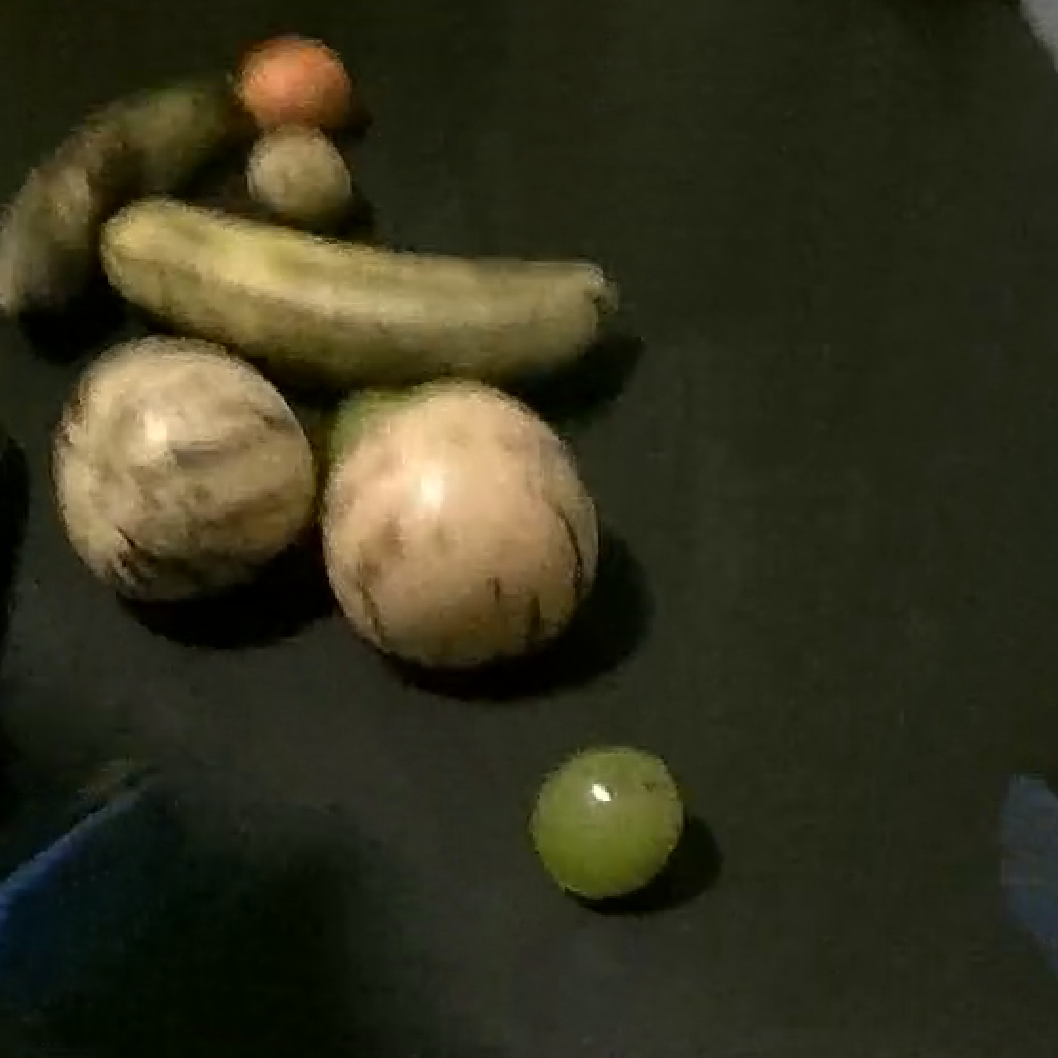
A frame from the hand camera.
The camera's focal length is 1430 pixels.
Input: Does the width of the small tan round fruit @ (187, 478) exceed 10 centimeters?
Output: nope
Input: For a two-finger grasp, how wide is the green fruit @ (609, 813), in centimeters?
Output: approx. 2.7 centimeters
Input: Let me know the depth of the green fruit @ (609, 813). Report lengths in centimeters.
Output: approx. 23.7 centimeters
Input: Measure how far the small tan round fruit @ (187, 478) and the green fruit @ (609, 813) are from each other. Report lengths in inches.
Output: approx. 4.1 inches
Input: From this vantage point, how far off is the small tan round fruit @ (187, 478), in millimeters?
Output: approx. 268 millimeters
